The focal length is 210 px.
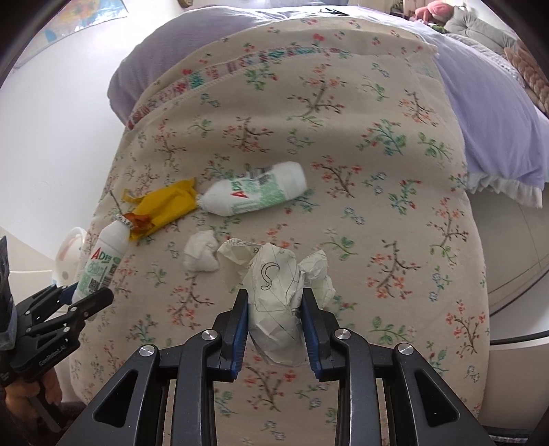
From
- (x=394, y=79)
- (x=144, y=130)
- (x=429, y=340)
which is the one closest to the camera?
(x=429, y=340)

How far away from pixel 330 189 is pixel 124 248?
227mm

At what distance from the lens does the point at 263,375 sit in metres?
0.157

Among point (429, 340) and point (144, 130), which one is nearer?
point (429, 340)

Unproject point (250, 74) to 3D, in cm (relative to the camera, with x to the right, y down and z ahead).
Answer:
(-2.6, -16.8, 16.3)

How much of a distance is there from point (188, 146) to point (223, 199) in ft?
0.318

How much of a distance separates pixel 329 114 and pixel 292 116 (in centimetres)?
3.8

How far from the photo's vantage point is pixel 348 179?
219 millimetres

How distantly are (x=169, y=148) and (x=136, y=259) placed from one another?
0.500ft

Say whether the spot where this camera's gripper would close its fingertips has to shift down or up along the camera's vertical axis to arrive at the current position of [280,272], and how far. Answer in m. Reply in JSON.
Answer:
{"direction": "up", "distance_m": 0.020}

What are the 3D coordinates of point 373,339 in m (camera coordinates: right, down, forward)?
(0.083, 0.083, 0.153)

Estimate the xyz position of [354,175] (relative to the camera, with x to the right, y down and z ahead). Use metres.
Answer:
(0.087, -0.073, 0.215)

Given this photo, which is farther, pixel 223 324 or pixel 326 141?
pixel 326 141

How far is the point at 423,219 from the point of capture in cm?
18.4

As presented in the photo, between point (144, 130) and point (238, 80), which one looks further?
point (144, 130)

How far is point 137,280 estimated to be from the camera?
0.218 m

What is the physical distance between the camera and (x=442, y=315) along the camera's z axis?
14.4 cm

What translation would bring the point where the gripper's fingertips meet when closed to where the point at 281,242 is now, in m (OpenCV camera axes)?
(0.005, -0.035, 0.075)

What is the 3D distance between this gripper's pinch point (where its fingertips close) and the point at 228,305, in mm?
79

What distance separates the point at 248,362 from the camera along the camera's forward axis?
0.537 feet

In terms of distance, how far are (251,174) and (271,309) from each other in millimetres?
162

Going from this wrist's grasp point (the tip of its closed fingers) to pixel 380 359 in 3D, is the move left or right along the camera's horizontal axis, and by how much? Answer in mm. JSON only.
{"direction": "right", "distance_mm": 38}

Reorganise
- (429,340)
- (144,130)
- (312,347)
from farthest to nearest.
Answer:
(144,130) > (429,340) > (312,347)

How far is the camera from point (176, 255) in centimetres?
22.1

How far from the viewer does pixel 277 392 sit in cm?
14.8

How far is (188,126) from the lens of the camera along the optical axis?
0.205m

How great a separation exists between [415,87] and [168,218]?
346 millimetres
